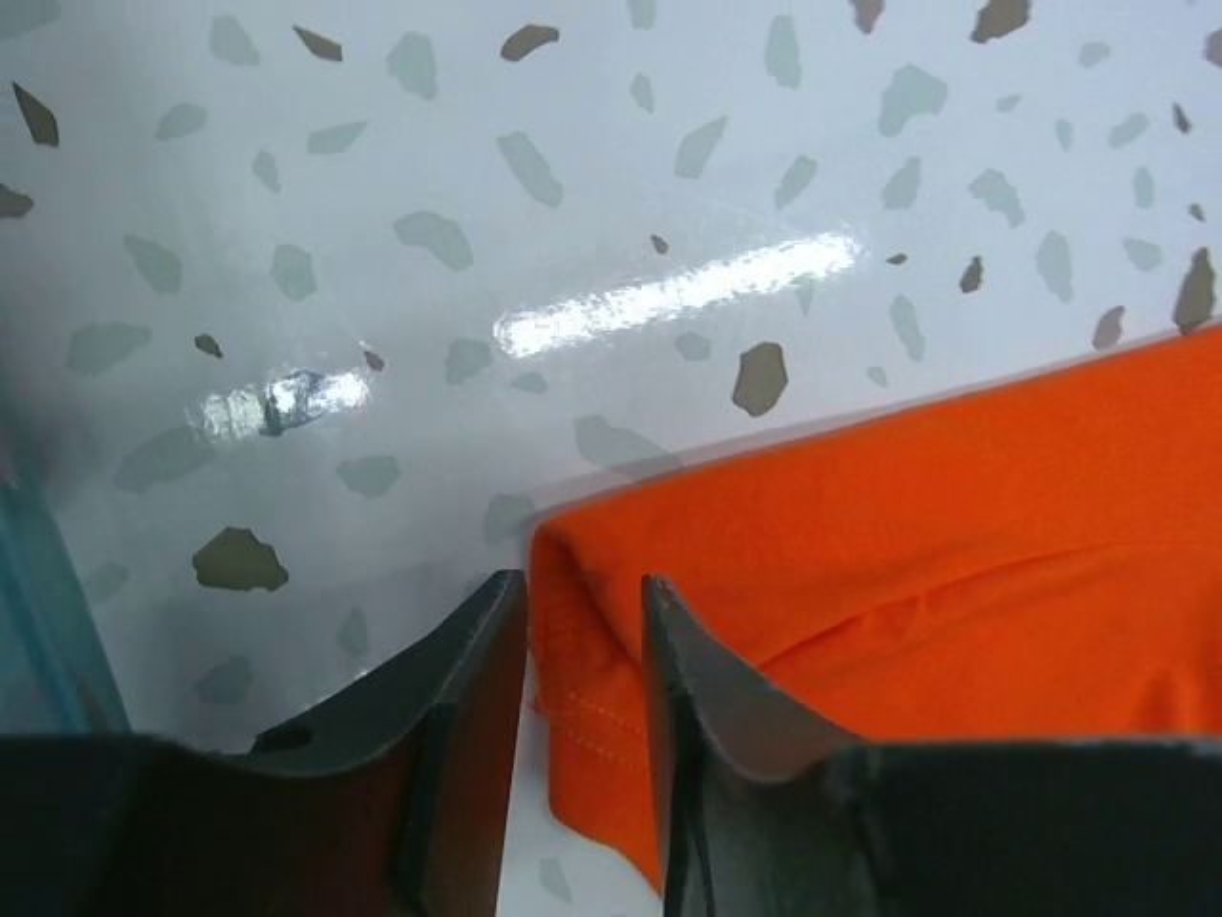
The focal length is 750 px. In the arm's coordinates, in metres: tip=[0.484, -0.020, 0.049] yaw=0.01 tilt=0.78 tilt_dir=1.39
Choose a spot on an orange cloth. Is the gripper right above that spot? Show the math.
Orange cloth: at (990, 564)
Where the gripper would land: (566, 561)
Offset right in the image ≈ 0.113 m
Offset up in the image ≈ -0.005 m
Image right, in the arm's axes = (cos(yaw), sin(yaw)) = (cos(0.01), sin(0.01)) = (1.000, 0.010)
Image up, in the arm's axes = (-sin(yaw), cos(yaw)) = (-0.010, 1.000)
Move = offset right × image right + offset up × image up = 0.113 × (1.000, 0.010) + (-0.005) × (-0.010, 1.000) = (0.113, -0.004) m
New position = tip + move = (0.484, -0.020) + (0.113, -0.004) = (0.597, -0.024) m
Distance to move = √(0.113² + (-0.004)²) = 0.113 m
Lined up (within 0.02 m)? 0.113 ≥ 0.02, so no
